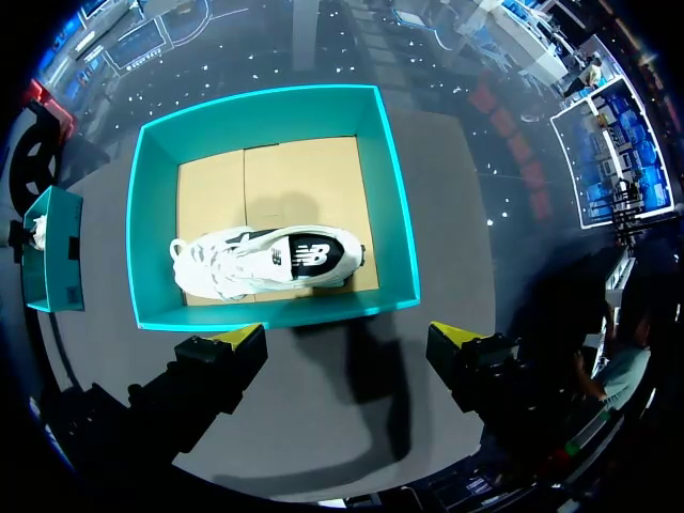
Distance from camera: which is greater, point x=184, y=131 or point x=377, y=414?
=> Point x=377, y=414
How far back is point x=472, y=219 relative to point x=289, y=91, as seen by the camera, in millimetres? Roughly is fine.
=> ~190 millimetres
For this image, is the camera closer to point x=162, y=316 or not, when compared with point x=298, y=171?
=> Yes
Depth to point x=310, y=155, please. Give it in millimetres. Roughly is fine.
=> ~379 millimetres
Point x=298, y=171 from point x=184, y=131, distance, in millimetres? Roughly is fine.
=> ~216 millimetres
